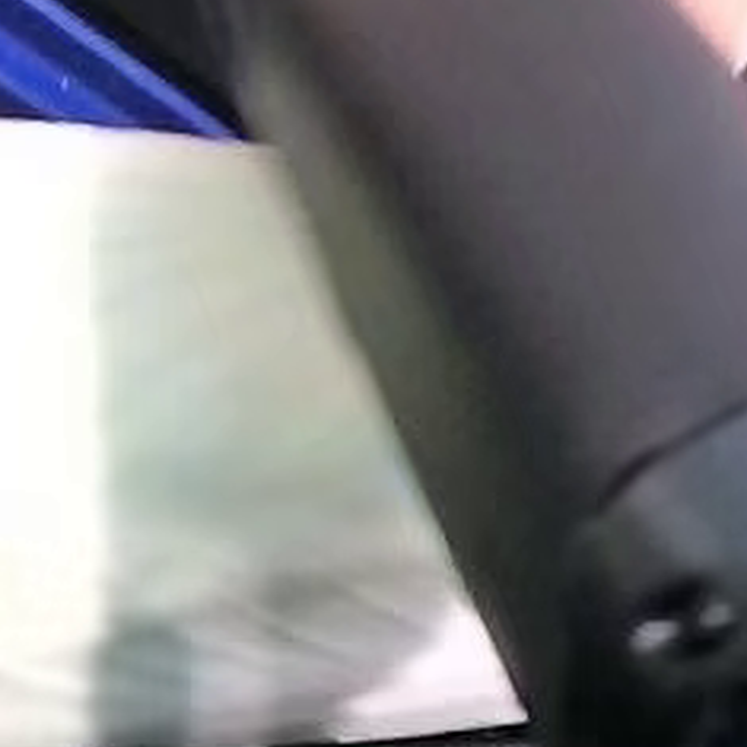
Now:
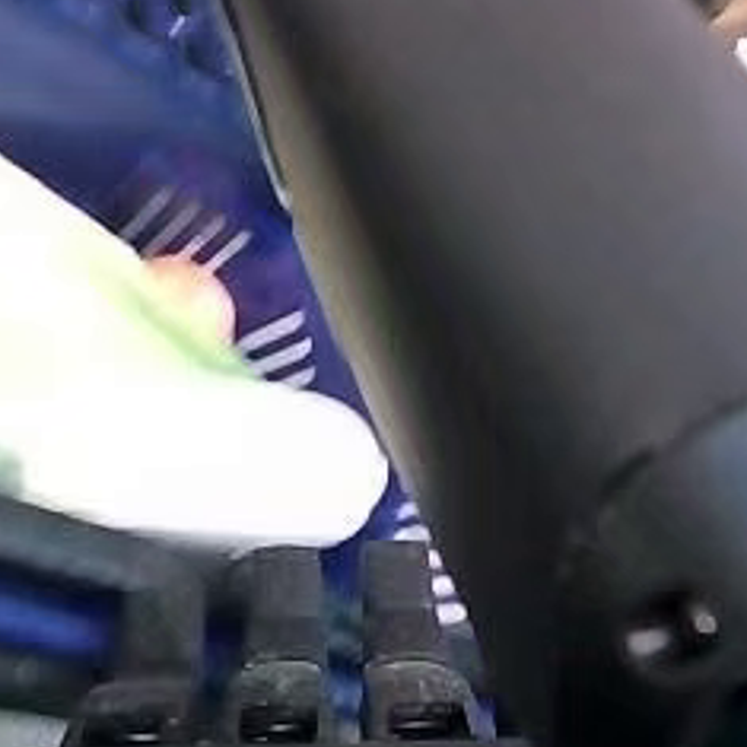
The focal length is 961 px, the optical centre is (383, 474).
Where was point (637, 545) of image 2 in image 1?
on the gripper
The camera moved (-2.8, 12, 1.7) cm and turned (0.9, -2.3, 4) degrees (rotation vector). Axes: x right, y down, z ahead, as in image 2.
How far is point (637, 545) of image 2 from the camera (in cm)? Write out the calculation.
Match in image 1: it moves with the camera, so can't triangulate
Depth by eye ≈ 5.4 cm
